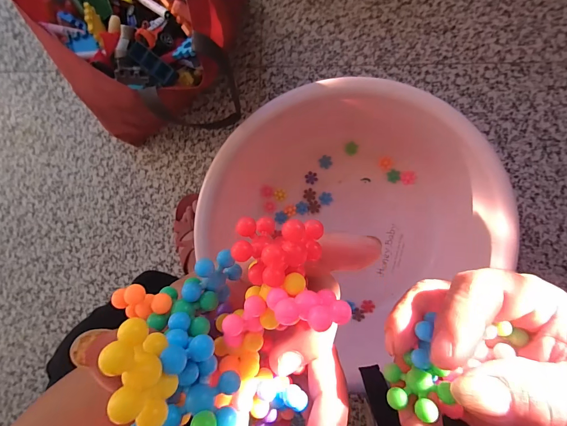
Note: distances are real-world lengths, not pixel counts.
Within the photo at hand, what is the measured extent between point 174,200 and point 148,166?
95 millimetres

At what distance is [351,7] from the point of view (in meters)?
0.640

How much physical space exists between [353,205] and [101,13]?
54.9cm

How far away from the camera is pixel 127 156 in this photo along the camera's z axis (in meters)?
0.731

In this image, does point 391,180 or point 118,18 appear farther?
point 391,180

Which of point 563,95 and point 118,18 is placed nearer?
point 118,18

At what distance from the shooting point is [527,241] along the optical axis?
2.085ft

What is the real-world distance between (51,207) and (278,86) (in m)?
0.595

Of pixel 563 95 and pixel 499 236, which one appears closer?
pixel 499 236

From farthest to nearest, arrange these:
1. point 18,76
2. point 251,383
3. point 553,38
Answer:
point 18,76, point 553,38, point 251,383

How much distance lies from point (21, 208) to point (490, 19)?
108.0 centimetres

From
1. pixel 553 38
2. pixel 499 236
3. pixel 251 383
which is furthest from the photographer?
pixel 553 38

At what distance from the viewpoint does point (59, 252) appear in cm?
78.2

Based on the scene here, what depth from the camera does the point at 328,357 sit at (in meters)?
0.142

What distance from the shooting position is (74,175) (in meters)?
0.757

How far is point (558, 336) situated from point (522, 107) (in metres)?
0.645

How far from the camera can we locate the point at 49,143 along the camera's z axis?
2.484 feet

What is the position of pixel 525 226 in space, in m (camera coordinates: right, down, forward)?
(0.466, 0.025, 0.633)

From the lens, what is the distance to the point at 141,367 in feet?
0.266

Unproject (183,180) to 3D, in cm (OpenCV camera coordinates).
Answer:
(-21.9, -7.2, 71.7)

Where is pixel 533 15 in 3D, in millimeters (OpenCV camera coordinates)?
(458, -362, 602)

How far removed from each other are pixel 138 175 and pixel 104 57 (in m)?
0.286

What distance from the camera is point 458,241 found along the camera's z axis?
61.5cm
